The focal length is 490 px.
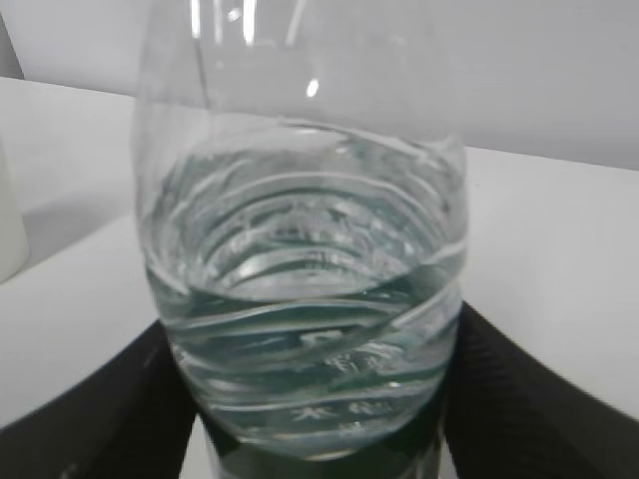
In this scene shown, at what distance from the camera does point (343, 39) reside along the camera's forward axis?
0.381m

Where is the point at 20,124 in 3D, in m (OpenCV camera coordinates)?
(-0.299, -0.097, 0.491)

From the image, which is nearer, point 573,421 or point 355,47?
point 573,421

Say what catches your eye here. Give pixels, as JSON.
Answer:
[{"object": "part-filled bottle", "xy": [311, 270]}]

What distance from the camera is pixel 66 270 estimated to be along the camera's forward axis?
0.876 ft

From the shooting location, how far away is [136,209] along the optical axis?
0.315 m

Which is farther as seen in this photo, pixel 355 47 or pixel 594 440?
pixel 355 47

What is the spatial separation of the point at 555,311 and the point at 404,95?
221 millimetres

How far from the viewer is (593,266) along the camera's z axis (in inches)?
8.94

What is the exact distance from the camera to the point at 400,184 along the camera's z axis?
0.992ft

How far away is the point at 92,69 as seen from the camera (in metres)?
0.579

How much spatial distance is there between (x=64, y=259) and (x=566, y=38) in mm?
327

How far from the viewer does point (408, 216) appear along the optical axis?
27.2 cm

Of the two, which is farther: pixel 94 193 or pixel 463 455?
pixel 94 193

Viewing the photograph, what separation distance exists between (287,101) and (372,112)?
84 millimetres

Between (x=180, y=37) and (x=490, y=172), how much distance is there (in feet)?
1.068

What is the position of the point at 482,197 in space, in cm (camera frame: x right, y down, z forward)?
(9.4, -1.4, 28.8)

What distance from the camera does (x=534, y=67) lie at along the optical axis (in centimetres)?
32.5
